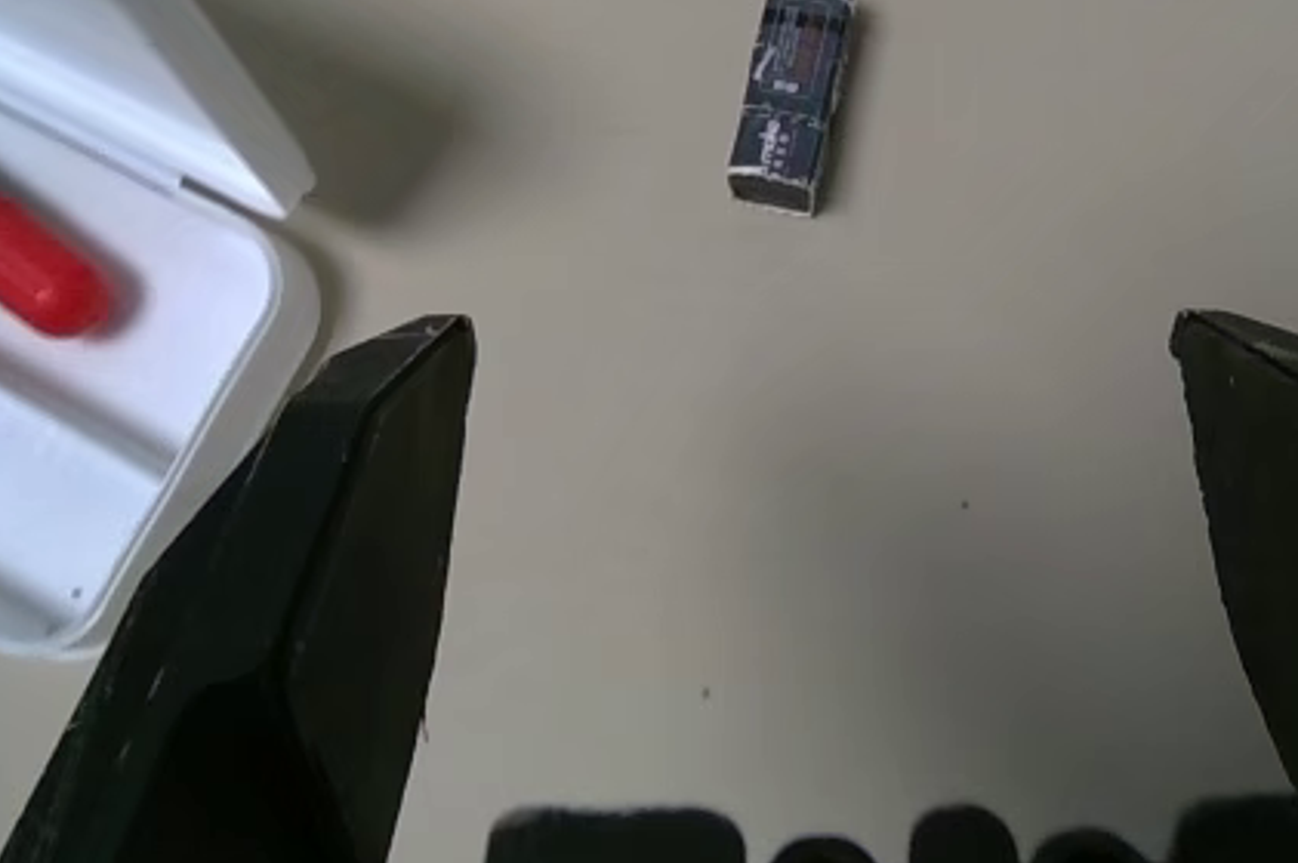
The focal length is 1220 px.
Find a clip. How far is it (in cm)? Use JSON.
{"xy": [793, 94], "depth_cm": 22.1}
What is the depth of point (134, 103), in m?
0.222
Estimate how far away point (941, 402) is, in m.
0.215
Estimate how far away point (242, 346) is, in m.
0.223
